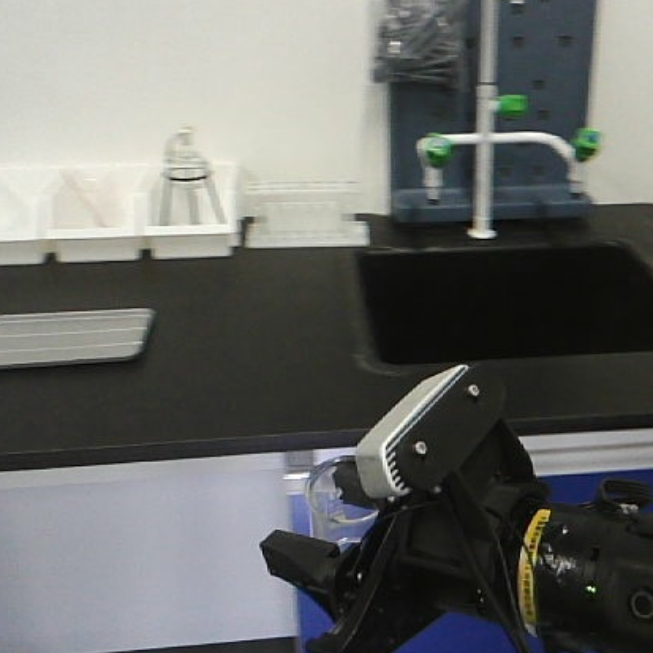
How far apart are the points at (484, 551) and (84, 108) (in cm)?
136.3
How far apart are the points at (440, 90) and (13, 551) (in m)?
1.137
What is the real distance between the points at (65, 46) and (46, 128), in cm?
15.6
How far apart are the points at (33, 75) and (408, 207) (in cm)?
72.7
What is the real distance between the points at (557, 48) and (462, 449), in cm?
129.9
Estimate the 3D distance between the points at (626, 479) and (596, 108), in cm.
82.4
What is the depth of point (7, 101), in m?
1.430
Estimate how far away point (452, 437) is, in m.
0.329
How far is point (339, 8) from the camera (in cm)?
142.0
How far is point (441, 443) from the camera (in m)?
0.324
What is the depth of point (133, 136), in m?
1.482
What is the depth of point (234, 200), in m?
1.519
